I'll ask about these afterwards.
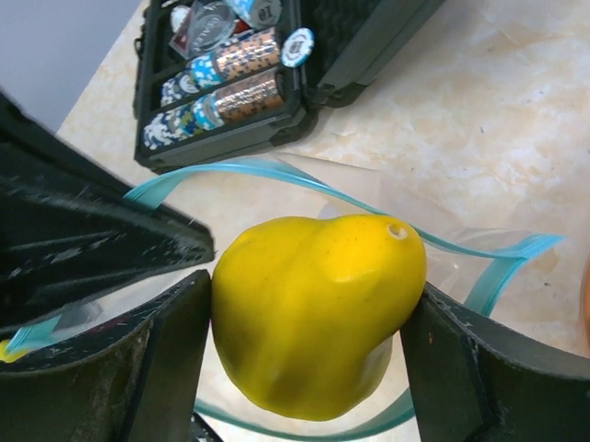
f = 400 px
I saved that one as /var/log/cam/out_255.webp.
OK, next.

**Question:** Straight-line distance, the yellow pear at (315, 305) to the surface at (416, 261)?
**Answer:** Just about 0.030 m.

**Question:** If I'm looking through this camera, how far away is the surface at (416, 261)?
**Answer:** Roughly 0.109 m.

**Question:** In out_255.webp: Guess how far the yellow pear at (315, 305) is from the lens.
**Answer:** 0.108 m from the camera.

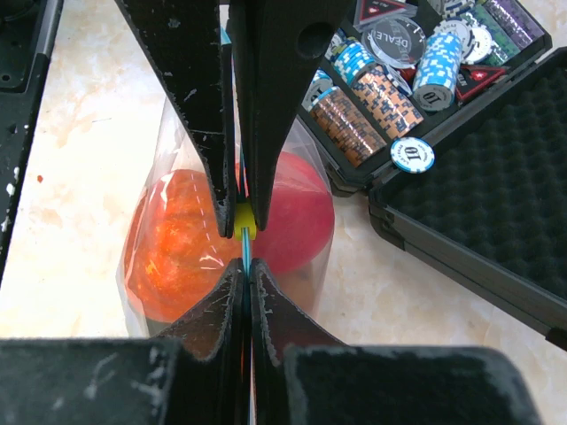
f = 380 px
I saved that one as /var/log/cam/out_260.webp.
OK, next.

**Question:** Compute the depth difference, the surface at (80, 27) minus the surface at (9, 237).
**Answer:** It's 0.073 m deeper.

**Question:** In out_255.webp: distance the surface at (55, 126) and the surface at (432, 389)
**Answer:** 0.721 m or so.

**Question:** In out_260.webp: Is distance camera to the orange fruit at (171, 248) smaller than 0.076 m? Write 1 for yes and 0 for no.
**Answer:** 0

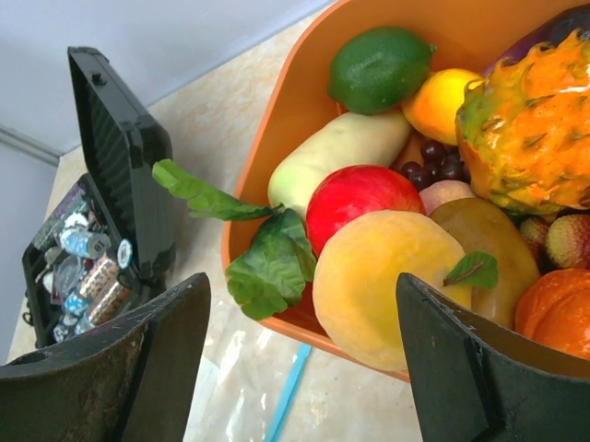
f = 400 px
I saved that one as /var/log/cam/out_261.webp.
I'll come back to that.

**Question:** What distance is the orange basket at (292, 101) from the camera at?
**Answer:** The camera is 0.339 m from the orange basket at (292, 101).

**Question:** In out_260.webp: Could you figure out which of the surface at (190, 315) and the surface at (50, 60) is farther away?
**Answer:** The surface at (50, 60).

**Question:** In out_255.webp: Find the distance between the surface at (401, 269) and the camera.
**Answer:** Roughly 0.106 m.

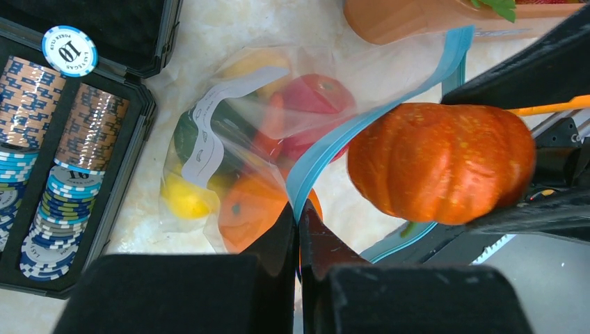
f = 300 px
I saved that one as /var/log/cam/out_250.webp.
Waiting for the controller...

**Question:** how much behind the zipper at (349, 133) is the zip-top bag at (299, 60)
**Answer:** The zip-top bag at (299, 60) sits 0.235 m further back.

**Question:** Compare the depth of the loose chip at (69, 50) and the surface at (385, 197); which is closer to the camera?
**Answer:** Going with the surface at (385, 197).

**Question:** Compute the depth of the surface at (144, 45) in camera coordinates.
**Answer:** Around 0.268 m.

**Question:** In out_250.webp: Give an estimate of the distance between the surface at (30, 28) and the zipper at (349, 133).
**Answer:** Roughly 0.285 m in a straight line.

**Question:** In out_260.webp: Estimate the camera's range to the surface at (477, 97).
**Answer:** Estimated at 0.407 m.

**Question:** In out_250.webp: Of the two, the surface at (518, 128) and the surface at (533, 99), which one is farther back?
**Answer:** The more distant is the surface at (533, 99).

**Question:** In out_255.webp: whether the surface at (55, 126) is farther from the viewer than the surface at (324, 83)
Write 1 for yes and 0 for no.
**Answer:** 1

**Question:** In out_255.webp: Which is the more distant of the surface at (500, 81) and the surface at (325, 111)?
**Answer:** Farther: the surface at (325, 111)

